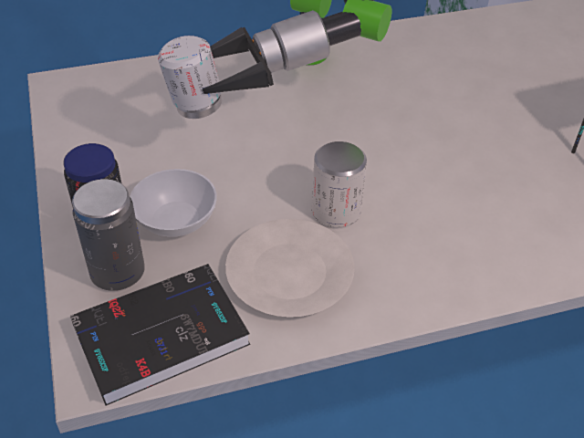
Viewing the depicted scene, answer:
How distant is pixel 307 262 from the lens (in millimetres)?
1064

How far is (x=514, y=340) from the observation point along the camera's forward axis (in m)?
1.982

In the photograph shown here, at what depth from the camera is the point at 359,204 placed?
110.4 cm

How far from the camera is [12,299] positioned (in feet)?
6.728

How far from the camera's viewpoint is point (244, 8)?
10.227 ft

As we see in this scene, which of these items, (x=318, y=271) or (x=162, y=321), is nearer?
(x=162, y=321)

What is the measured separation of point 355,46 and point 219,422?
0.937m

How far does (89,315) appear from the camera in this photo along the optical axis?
969mm

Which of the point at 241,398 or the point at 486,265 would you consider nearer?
the point at 486,265

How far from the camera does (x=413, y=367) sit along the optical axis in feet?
6.301

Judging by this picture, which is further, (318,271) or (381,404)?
(381,404)

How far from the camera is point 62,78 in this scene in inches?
53.81

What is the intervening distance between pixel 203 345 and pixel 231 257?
155 mm

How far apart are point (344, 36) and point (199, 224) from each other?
0.339m

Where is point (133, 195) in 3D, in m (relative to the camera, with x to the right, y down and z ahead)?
(-0.230, -0.034, 1.098)

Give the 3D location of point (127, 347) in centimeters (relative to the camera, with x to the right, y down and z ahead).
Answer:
(-20.4, 15.9, 93.6)

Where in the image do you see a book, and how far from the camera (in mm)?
(159, 332), 952 mm

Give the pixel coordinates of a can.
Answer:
[338, 183]

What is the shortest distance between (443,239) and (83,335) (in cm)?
51.9
